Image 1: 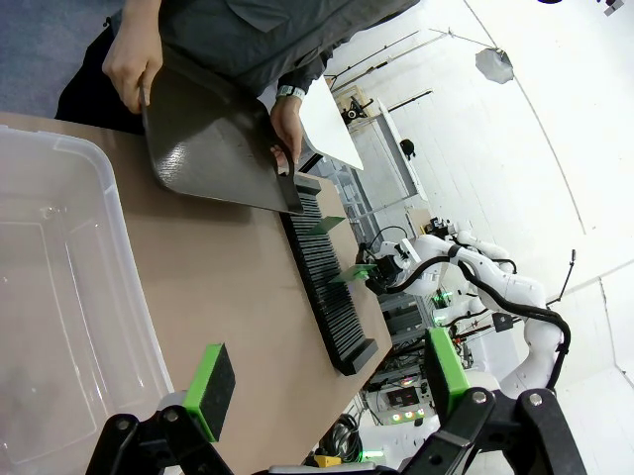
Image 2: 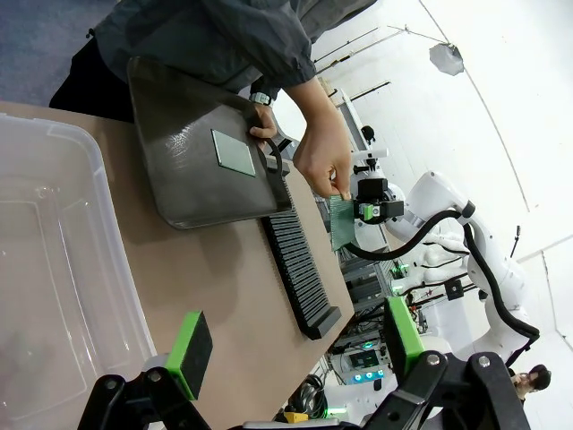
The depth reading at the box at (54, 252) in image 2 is 0.32 m.
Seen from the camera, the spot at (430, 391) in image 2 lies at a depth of 0.08 m.
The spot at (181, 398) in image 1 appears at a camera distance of 0.11 m.
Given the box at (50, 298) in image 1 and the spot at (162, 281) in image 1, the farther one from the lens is the spot at (162, 281) in image 1.
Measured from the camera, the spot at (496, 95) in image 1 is 3.03 m away.
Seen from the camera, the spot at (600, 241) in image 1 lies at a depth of 2.70 m.
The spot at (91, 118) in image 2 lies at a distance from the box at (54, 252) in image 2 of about 0.23 m.
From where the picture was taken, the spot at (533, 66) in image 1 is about 2.84 m away.
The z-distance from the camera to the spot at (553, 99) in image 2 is 2.51 m.
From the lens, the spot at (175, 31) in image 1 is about 0.50 m away.
